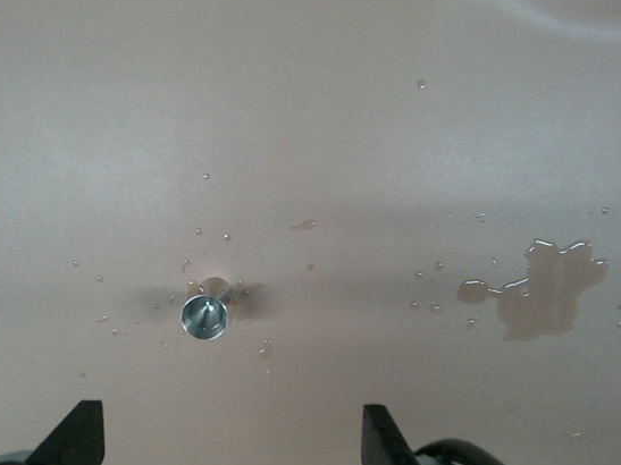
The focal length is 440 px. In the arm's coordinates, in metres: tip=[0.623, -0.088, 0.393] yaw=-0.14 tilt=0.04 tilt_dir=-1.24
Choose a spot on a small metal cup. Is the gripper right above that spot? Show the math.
Small metal cup: at (204, 318)
Where the gripper would land: (248, 271)
Error right in the picture ≈ -0.045 m
Error up in the picture ≈ -0.034 m
Picture right, in the arm's axes = (cos(yaw), sin(yaw)) = (cos(-0.14), sin(-0.14)) = (0.990, -0.140)
Picture up, in the arm's axes = (-sin(yaw), cos(yaw)) = (0.140, 0.990)
Move = error right · picture right + error up · picture up = -0.045 · (0.990, -0.140) + (-0.034) · (0.140, 0.990) = (-0.049, -0.027) m
Goal = tip + move = (0.623, -0.088) + (-0.049, -0.027) = (0.574, -0.115) m
Length of the move = √((-0.049)² + (-0.027)²) = 0.056 m
Lined up (within 0.02 m)? 0.056 ≥ 0.02, so no
